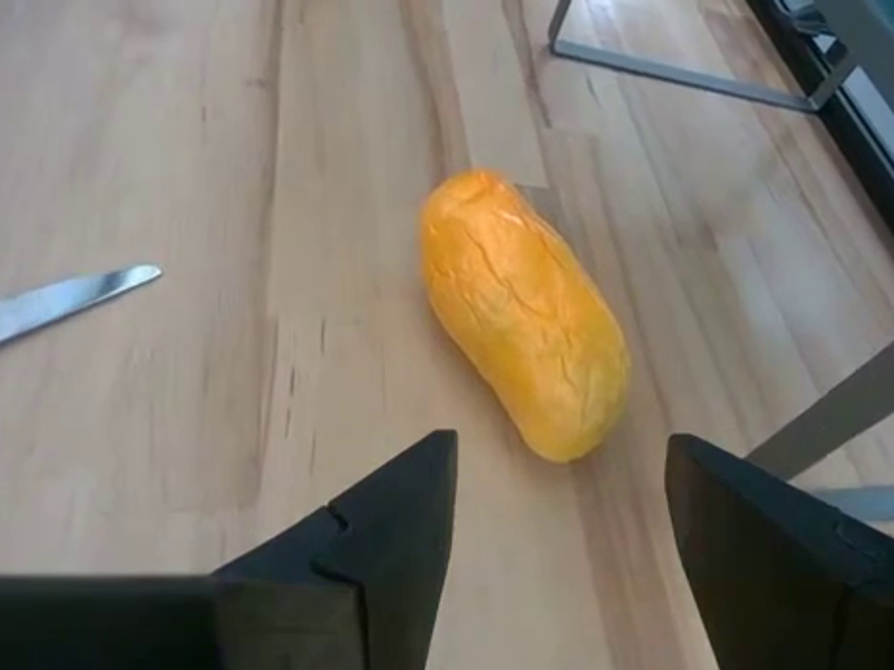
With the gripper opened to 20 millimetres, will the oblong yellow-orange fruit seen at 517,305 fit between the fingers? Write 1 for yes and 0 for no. 0
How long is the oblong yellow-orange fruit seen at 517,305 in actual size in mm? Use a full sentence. From one end to the other, the oblong yellow-orange fruit seen at 517,305 is roughly 111 millimetres.
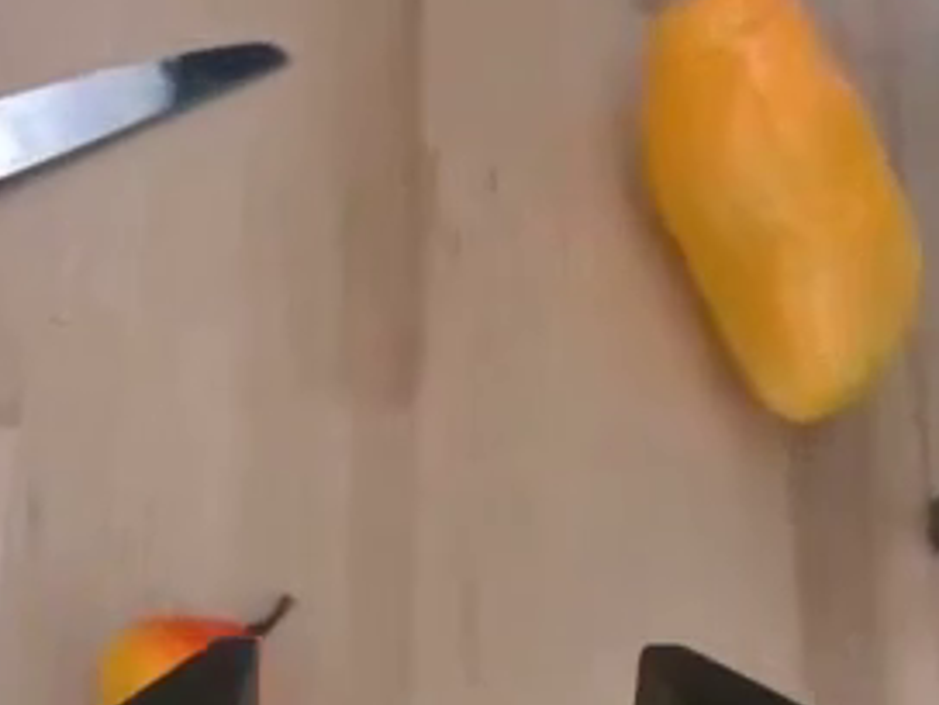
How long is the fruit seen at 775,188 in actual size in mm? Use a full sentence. From one end to the other, the fruit seen at 775,188 is roughly 109 millimetres.
